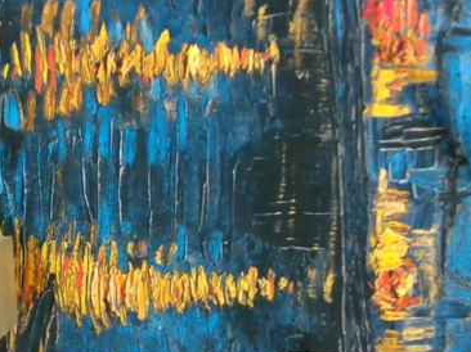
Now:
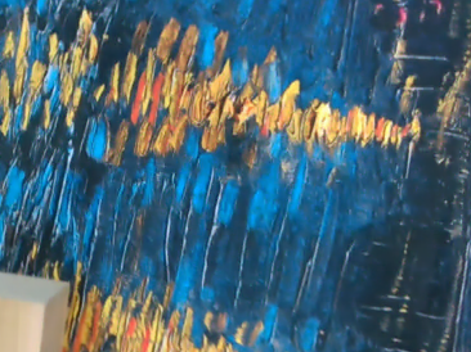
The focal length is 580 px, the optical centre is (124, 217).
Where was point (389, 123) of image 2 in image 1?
[251, 52]
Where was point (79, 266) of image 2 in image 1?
[16, 221]
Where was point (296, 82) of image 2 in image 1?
[165, 31]
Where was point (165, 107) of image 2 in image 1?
[61, 73]
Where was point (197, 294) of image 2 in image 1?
[118, 228]
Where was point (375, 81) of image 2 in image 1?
[232, 17]
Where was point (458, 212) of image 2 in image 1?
[325, 118]
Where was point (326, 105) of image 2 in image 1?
[194, 47]
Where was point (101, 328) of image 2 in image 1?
[42, 269]
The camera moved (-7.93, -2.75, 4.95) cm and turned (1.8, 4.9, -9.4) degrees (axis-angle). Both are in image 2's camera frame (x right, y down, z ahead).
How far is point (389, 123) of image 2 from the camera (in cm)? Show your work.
In image 1: (251, 52)
Lens distortion: small
Without the rotation = (251, 52) rotated by (-1.8, -4.9, 9.4) degrees = (222, 92)
Shift in x = 222 - 389 = -167 px
Pixels from centre = 222 - 124 = 98 px
Depth = (focal length · move right - pixels from centre · move ahead) / shift = (580 · (-7.93) - 98 · 4.95) / (-167) = (-4599.4 - 485.1) / (-167) = -5084.5 / (-167) = 30.4 cm
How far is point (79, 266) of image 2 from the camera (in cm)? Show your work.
In image 1: (16, 221)
Lens distortion: small
Without the rotation = (16, 221) rotated by (-1.8, -4.9, 9.4) degrees = (-37, 217)
Shift in x = -37 - 79 = -116 px
Pixels from centre = -37 - 124 = -161 px
Depth = (focal length · move right - pixels from centre · move ahead) / shift = (580 · (-7.93) - (-161) · 4.95) / (-116) = (-4599.4 - (-796.95)) / (-116) = -3802.45 / (-116) = 32.8 cm
